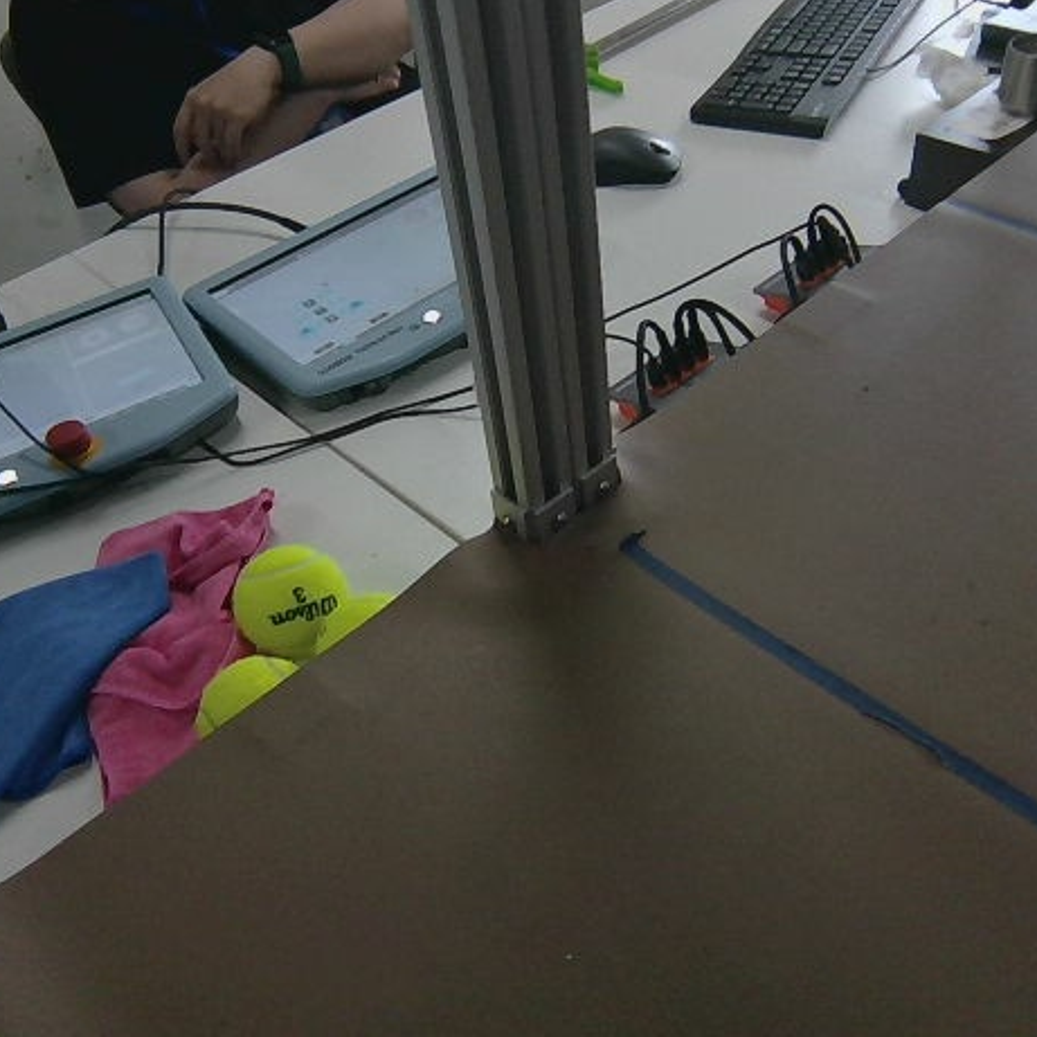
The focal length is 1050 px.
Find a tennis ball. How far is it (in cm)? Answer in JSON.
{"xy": [291, 588], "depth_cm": 59.1}
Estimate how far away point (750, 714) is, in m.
0.452
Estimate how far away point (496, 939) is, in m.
0.394
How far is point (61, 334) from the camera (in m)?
0.846
